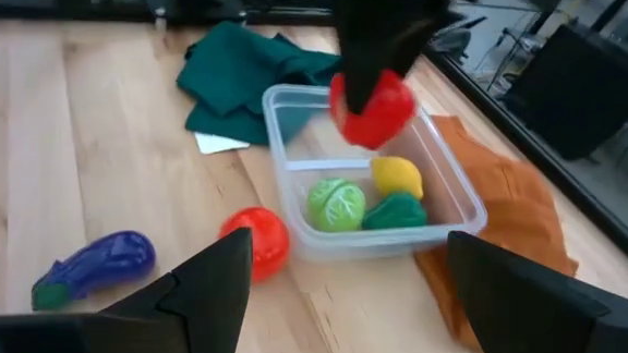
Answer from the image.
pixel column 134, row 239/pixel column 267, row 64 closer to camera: pixel column 134, row 239
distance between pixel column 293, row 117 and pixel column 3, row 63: 29 centimetres
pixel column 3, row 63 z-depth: 35 centimetres
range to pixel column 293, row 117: 36 centimetres
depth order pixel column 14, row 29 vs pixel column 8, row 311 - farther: pixel column 14, row 29
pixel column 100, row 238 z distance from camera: 24 centimetres
